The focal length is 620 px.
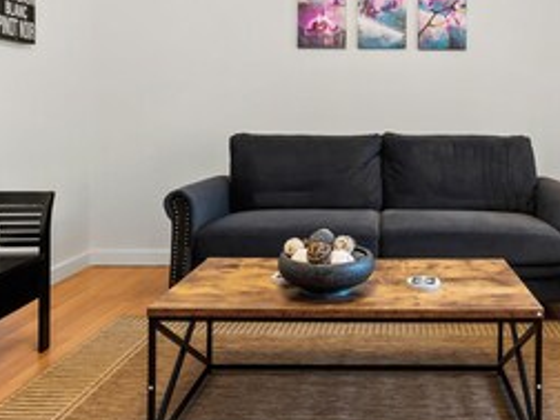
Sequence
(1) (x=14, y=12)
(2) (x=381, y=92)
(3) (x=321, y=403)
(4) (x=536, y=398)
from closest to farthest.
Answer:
1. (4) (x=536, y=398)
2. (3) (x=321, y=403)
3. (1) (x=14, y=12)
4. (2) (x=381, y=92)

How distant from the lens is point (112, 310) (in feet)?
11.7

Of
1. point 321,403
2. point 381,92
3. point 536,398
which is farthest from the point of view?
point 381,92

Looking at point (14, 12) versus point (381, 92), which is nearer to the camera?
point (14, 12)

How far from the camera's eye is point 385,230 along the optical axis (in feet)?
10.5

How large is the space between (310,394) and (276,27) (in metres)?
2.49

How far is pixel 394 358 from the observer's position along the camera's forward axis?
2717 mm

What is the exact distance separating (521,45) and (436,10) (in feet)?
2.03

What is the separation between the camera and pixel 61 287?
4000 mm

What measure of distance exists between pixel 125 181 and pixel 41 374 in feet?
5.97

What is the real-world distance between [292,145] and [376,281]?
170 cm

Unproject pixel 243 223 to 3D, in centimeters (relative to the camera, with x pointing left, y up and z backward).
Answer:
(16, -5, -331)

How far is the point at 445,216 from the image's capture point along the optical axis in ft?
11.0

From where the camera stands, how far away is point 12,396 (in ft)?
8.56

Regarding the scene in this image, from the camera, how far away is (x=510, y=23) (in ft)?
12.5

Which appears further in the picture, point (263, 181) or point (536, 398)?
point (263, 181)

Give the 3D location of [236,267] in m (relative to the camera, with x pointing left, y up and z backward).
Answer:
(0.14, -0.20, -2.44)

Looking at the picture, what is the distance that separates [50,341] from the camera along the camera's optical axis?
3116mm

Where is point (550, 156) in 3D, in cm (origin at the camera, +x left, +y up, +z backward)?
(-182, 35, -392)

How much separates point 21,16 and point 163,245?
170 cm

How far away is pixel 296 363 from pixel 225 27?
2355 mm

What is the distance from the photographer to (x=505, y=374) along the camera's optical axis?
2.37 metres

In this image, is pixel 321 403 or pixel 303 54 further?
pixel 303 54
